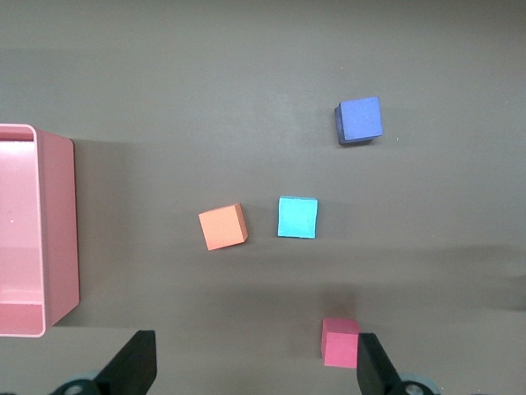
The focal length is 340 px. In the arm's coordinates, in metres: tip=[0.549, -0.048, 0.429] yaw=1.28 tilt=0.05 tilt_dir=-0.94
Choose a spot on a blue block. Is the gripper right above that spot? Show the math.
Blue block: at (297, 211)
Where the gripper would land: (281, 219)
Error right in the picture ≈ 0.026 m
Error up in the picture ≈ 0.012 m
Picture right, in the arm's axes = (cos(yaw), sin(yaw)) = (cos(1.28), sin(1.28)) = (0.287, 0.958)
Picture up, in the arm's axes = (-sin(yaw), cos(yaw)) = (-0.958, 0.287)
Move = error right · picture right + error up · picture up = 0.026 · (0.287, 0.958) + 0.012 · (-0.958, 0.287) = (-0.004, 0.028) m
Target = tip + move = (0.549, -0.048) + (-0.004, 0.028) = (0.545, -0.020) m
Length of the move = √((-0.004)² + 0.028²) = 0.028 m
Lined up (within 0.02 m)? 0.028 ≥ 0.02, so no
